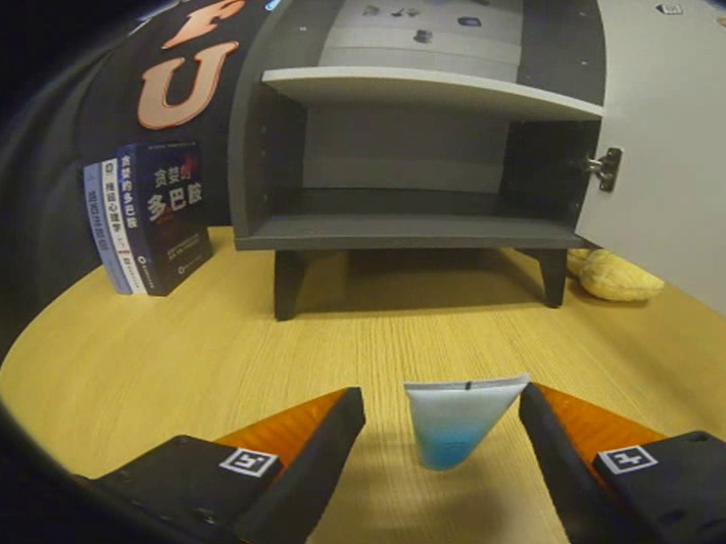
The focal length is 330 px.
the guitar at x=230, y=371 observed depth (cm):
Not found.
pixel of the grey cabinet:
x=404, y=229
